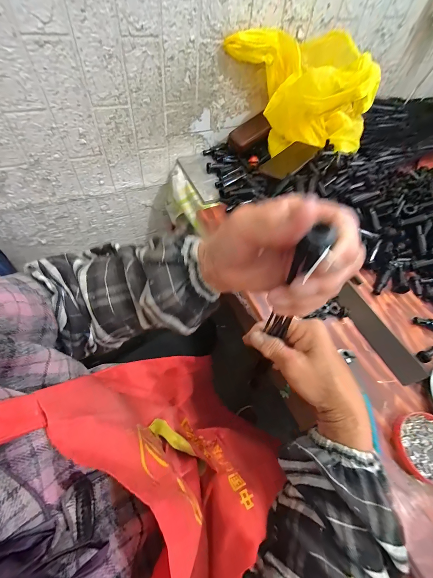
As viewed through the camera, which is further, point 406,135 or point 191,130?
point 406,135

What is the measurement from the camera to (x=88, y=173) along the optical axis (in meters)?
0.59

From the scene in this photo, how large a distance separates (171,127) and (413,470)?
0.78 meters

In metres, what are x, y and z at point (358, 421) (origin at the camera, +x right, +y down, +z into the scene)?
(0.124, 0.116, 0.210)

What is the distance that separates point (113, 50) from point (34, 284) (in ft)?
1.59

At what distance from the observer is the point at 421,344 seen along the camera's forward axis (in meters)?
0.41

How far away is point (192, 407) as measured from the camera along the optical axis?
59.7 cm

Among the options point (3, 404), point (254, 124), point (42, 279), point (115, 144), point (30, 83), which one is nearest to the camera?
point (3, 404)

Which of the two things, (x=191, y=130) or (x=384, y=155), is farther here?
(x=384, y=155)

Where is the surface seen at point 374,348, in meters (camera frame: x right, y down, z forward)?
(0.265, 0.100, 0.402)

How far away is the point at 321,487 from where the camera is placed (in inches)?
8.07

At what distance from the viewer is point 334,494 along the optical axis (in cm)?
19.9

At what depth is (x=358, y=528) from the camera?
18.5 centimetres

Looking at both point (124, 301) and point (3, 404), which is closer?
point (3, 404)

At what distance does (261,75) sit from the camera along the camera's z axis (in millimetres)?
589

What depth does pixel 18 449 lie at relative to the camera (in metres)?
0.15

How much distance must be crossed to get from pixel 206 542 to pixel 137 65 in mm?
838

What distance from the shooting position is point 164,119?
1.869 ft

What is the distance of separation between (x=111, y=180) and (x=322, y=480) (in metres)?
0.72

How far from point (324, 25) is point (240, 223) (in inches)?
28.62

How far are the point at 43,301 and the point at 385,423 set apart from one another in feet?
1.48

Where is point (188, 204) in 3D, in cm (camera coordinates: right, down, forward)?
(-7.4, -22.0, 62.5)

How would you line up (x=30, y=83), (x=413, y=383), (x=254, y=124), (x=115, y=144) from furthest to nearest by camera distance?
(x=254, y=124) → (x=115, y=144) → (x=30, y=83) → (x=413, y=383)
